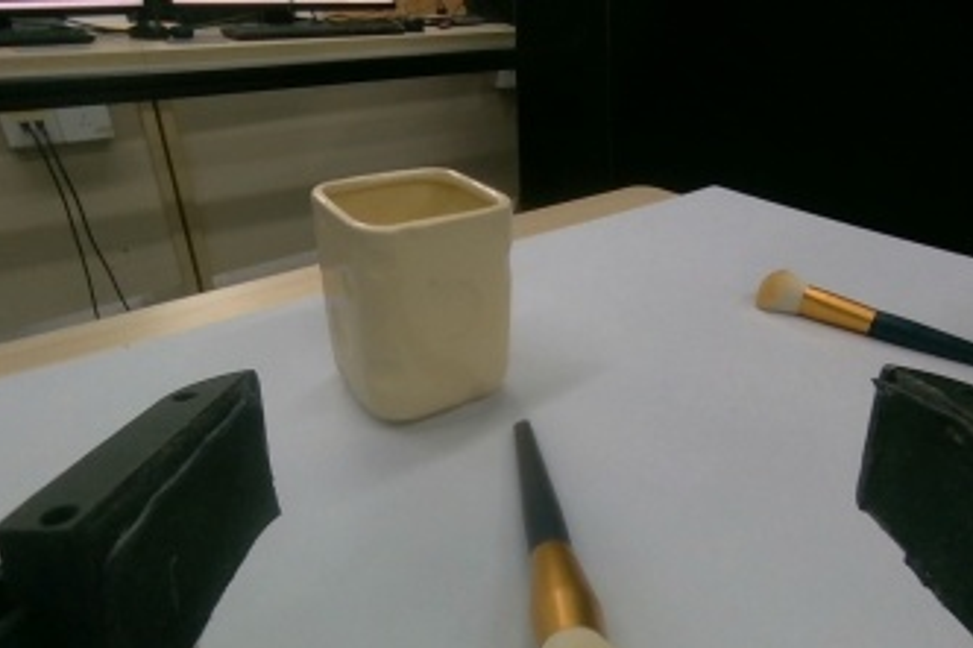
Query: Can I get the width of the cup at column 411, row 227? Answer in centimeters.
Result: 9.4 cm
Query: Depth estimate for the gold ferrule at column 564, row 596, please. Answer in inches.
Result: 8.4 in
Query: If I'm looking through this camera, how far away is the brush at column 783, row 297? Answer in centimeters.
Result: 43.9 cm
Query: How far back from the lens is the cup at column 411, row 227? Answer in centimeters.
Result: 27.5 cm
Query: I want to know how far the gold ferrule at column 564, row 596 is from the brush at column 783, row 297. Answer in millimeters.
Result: 310 mm
